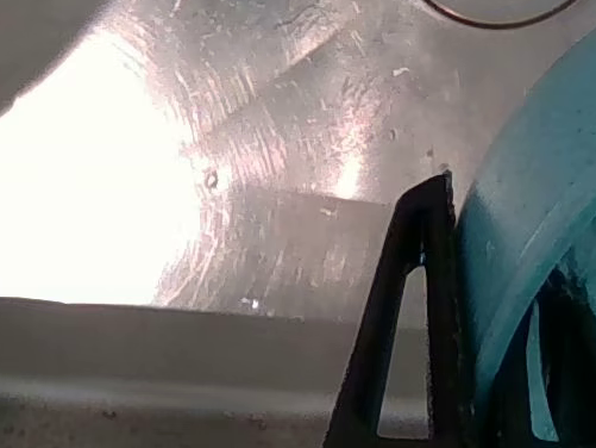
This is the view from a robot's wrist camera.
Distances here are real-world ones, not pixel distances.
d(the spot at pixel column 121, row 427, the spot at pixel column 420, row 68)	0.23 meters
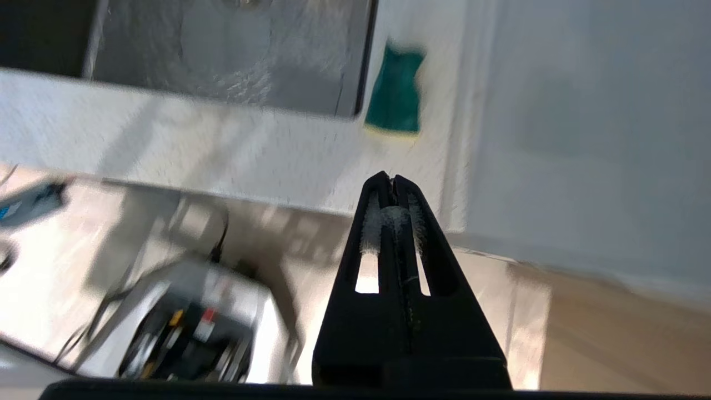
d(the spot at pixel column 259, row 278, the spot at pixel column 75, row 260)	0.65 meters
